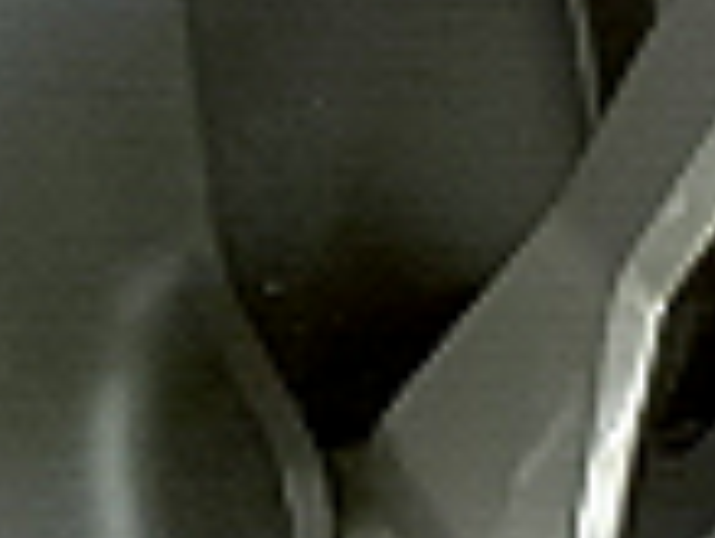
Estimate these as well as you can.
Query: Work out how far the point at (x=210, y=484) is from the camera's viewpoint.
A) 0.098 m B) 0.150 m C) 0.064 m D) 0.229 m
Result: D) 0.229 m
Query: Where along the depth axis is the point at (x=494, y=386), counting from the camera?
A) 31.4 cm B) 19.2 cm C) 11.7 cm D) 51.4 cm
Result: B) 19.2 cm
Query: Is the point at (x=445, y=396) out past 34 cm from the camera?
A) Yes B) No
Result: B) No
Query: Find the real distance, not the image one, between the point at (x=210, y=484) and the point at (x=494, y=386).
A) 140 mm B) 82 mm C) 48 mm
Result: B) 82 mm
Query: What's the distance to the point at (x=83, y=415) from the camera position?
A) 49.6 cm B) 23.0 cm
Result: B) 23.0 cm
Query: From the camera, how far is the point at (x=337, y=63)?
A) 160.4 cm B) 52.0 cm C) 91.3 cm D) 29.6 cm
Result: D) 29.6 cm
